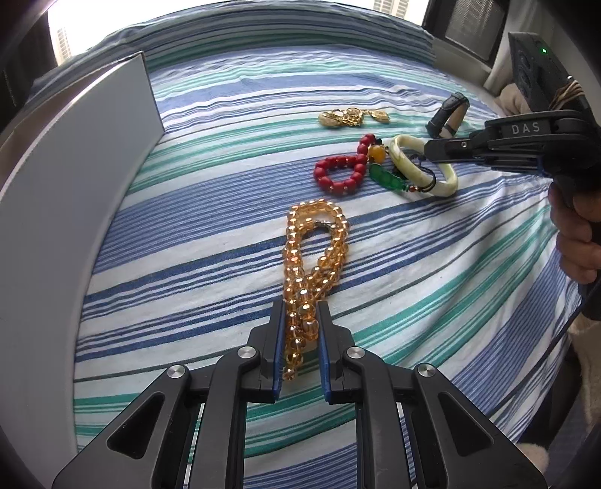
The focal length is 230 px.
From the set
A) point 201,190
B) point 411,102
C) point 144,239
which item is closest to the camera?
point 144,239

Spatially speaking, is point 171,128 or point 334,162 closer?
point 334,162

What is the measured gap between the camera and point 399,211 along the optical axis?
0.165m

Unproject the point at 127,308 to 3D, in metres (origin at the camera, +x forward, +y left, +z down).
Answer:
(0.116, 0.109, 0.038)

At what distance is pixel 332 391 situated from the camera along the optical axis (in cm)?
6.5

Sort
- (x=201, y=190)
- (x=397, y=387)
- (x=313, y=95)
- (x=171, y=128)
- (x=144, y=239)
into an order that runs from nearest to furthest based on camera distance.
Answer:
(x=397, y=387), (x=144, y=239), (x=201, y=190), (x=171, y=128), (x=313, y=95)

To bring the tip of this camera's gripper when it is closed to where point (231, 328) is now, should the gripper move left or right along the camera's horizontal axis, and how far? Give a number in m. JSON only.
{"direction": "left", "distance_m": 0.037}

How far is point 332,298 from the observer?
0.132 m

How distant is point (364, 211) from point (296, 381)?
0.399 ft

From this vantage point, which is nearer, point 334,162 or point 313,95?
point 334,162

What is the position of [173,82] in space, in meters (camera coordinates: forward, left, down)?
(0.268, 0.206, -0.277)

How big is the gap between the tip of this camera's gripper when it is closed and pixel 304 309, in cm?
1.6

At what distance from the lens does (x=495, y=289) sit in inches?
5.54

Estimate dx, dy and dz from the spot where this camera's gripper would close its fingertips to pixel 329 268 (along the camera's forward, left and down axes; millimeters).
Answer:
(7, -19, -23)

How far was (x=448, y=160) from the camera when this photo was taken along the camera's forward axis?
0.476ft

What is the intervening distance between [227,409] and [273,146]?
194mm

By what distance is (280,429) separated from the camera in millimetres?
95

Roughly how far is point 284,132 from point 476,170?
0.767 feet

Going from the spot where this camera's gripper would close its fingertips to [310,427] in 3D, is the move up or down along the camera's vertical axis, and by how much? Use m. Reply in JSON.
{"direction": "down", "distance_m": 0.060}

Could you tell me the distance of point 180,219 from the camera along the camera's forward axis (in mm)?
149

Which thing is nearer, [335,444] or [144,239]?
[335,444]

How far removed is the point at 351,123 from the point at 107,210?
24.4cm

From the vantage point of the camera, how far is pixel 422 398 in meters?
0.053

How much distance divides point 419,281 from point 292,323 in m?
0.091

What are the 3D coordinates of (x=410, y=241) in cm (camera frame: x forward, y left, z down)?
(15.4, -8.1, -0.6)

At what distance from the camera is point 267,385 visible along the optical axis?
6.6cm
